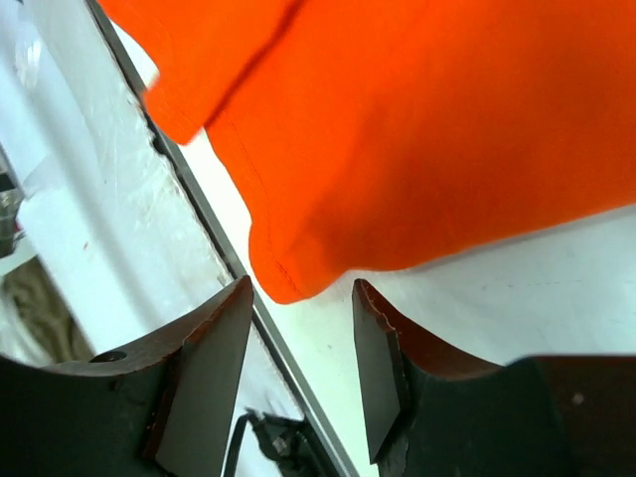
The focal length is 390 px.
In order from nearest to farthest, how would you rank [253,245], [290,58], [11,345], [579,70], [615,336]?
[579,70] → [615,336] → [290,58] → [253,245] → [11,345]

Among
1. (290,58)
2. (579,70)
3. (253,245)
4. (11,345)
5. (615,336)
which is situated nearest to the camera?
(579,70)

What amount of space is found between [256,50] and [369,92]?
52 millimetres

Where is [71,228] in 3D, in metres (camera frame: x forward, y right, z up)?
(0.529, -0.339, 0.022)

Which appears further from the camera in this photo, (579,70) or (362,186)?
(362,186)

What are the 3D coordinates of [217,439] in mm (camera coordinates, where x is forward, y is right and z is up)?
(100, -26, -51)

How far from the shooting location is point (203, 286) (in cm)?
28.9

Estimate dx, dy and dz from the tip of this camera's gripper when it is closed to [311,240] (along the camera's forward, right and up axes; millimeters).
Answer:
(21, 3, 18)

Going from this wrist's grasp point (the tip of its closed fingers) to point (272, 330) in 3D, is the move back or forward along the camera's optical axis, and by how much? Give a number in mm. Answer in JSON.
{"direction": "forward", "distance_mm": 107}

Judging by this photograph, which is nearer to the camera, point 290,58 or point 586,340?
point 586,340

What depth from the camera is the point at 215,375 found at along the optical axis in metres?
0.096

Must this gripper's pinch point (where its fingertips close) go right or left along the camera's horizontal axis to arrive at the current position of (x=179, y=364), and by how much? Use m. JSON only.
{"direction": "left", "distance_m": 0.019}

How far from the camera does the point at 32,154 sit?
20.43 inches

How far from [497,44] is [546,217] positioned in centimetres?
5.1

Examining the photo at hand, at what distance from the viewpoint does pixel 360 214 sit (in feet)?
0.508

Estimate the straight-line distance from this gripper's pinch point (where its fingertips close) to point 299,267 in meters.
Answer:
0.029

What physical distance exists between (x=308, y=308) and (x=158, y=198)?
0.464 ft

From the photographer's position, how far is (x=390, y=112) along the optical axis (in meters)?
0.132

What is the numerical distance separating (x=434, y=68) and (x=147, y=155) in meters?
0.210

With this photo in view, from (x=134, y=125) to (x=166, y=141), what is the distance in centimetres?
2.9

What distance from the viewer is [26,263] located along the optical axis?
0.967 metres

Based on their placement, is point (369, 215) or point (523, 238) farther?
point (369, 215)

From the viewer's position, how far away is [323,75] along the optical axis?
0.143 meters

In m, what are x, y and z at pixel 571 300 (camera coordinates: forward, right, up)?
(0.124, 0.081, -0.018)

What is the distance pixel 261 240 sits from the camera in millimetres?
190

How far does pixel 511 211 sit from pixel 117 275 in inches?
18.23

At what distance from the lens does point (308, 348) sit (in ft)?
0.776
